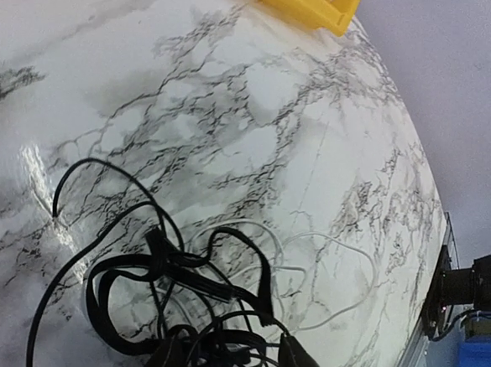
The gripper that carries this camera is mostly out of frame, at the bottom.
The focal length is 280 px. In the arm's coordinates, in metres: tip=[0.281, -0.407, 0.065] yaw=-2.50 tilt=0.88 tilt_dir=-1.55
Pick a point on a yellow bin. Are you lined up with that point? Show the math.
Yellow bin: pixel (316, 12)
Where the gripper would land if lowered vertically: (172, 328)
Gap right in the picture ≈ 0.126 m
Gap up in the picture ≈ 0.282 m
Picture right, in the arm's axes = (cos(yaw), sin(yaw)) = (cos(-2.50), sin(-2.50)) = (-0.801, -0.598)
Picture up, in the arm's axes = (-sin(yaw), cos(yaw)) = (0.598, -0.801)
Move = gap right · picture right + gap up · picture up = 0.126 · (-0.801, -0.598) + 0.282 · (0.598, -0.801) = (0.068, -0.301) m
Target = tip + move = (0.281, -0.407) + (0.068, -0.301) = (0.349, -0.708) m
Distance to move = √(0.068² + (-0.301)²) = 0.309 m
Lined up (within 0.02 m)? 0.309 ≥ 0.02, so no
